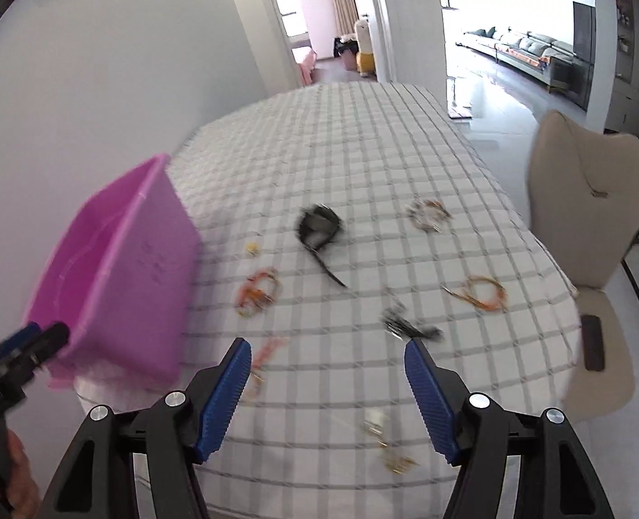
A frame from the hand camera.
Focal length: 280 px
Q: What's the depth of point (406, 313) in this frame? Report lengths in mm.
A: Roughly 331 mm.
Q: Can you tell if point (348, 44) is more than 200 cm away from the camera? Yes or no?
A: Yes.
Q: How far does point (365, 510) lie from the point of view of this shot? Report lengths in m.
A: Roughly 0.196 m.
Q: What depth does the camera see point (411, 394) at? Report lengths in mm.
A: Roughly 268 mm.
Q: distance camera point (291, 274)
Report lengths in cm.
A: Roughly 40.9 cm.
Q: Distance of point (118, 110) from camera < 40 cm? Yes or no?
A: No.
